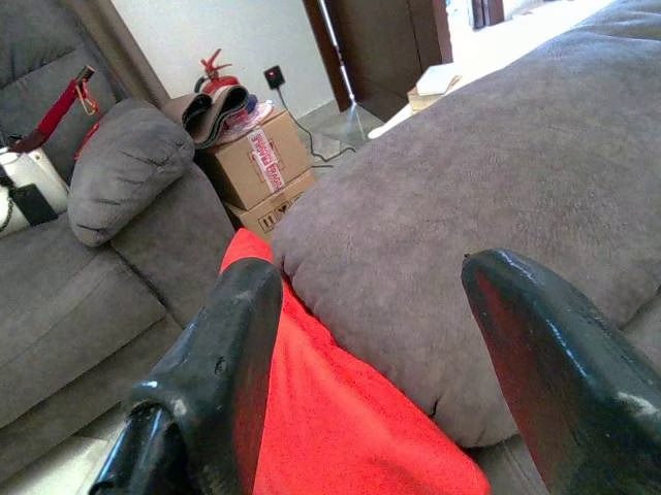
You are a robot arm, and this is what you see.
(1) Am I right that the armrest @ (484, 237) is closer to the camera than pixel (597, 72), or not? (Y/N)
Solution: Y
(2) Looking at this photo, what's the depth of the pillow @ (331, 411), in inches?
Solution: 10.0 in
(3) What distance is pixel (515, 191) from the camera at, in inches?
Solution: 11.7 in
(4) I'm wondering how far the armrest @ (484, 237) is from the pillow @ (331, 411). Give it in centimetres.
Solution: 15.3 cm
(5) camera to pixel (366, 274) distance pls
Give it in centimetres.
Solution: 29.5 cm
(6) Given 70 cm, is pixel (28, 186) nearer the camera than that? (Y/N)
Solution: N
